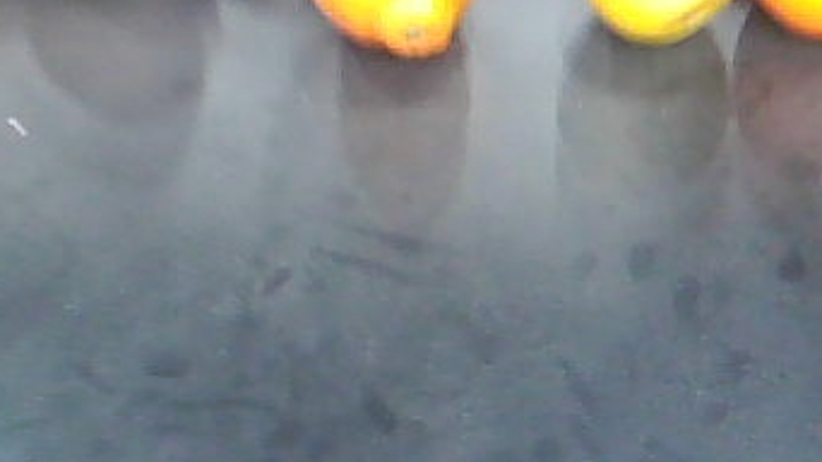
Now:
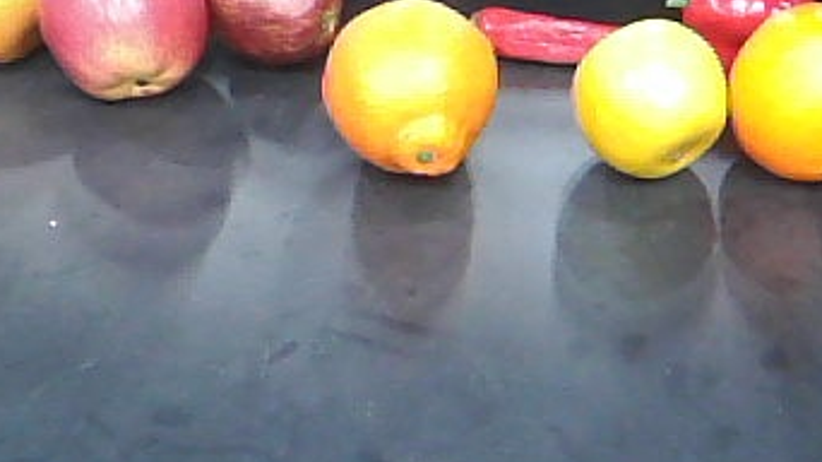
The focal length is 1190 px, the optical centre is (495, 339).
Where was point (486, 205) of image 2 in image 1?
[482, 80]
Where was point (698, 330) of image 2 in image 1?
[710, 233]
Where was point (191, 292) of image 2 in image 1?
[173, 208]
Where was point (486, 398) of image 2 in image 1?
[491, 327]
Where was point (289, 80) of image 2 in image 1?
out of view
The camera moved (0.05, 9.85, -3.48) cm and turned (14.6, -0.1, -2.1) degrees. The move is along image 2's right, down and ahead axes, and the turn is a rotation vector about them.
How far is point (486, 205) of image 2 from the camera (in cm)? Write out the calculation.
In image 1: (482, 80)
Lens distortion: small
Without the rotation = (482, 80) rotated by (-14.6, 0.1, 2.1) degrees = (488, 387)
Disparity in y = 387 − 205 = 182 px
Pixels from centre = 387 − 339 = 48 px
Depth = (focal length × move down − pixels from centre × move ahead) ÷ disparity = (1190 × 9.85 − 48 × (-3.48)) ÷ 182 = (11721.5 − (-167.04)) ÷ 182 = 11888.54 ÷ 182 = 65.3 cm
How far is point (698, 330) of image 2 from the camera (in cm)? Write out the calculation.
In image 1: (710, 233)
Lens distortion: small
Without the rotation = (710, 233) rotated by (-14.6, 0.1, 2.1) degrees = (713, 546)
Disparity in y = 546 − 330 = 216 px
Pixels from centre = 546 − 339 = 207 px
Depth = (focal length × move down − pixels from centre × move ahead) ÷ disparity = (1190 × 9.85 − 207 × (-3.48)) ÷ 216 = (11721.5 − (-720.36)) ÷ 216 = 12441.86 ÷ 216 = 57.6 cm
